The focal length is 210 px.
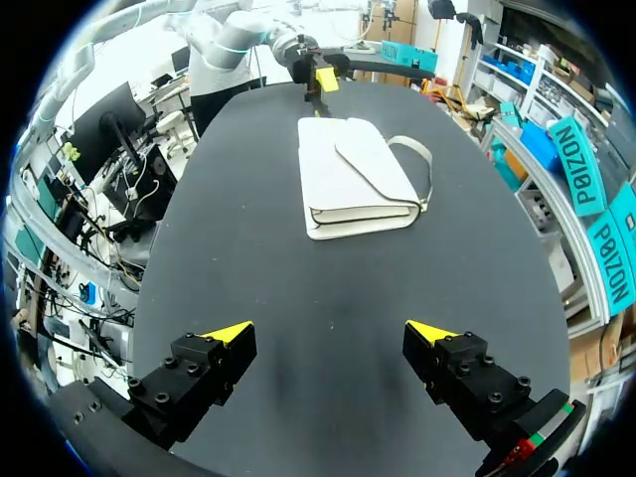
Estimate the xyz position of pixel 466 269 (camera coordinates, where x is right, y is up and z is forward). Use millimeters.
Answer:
(179, -30, 231)

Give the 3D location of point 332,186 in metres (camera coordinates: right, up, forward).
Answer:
(0.003, 0.066, 0.222)

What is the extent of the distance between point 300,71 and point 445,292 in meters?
0.434

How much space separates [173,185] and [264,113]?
106.0 centimetres

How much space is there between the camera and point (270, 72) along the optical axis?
2.182 m

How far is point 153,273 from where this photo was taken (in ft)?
0.728

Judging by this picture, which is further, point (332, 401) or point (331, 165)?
point (331, 165)

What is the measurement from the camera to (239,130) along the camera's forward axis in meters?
0.399

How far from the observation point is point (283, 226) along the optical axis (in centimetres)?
26.1

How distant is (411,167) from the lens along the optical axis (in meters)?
0.328

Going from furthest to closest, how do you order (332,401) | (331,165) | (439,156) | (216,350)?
(439,156)
(331,165)
(332,401)
(216,350)

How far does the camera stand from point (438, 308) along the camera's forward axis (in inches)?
8.19

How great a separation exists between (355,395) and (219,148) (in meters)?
0.477

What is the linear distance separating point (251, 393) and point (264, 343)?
0.186 feet

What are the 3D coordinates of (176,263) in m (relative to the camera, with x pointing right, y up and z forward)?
(-0.208, -0.023, 0.231)

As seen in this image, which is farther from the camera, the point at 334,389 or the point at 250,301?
the point at 250,301

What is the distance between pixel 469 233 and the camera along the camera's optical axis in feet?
0.856

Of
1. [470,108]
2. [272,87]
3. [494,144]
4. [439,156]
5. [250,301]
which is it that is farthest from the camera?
[470,108]

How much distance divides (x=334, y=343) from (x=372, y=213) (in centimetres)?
14.3

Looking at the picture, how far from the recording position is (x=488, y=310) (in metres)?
0.203

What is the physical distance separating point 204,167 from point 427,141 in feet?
1.527

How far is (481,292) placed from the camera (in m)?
0.215

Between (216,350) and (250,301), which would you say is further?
(250,301)
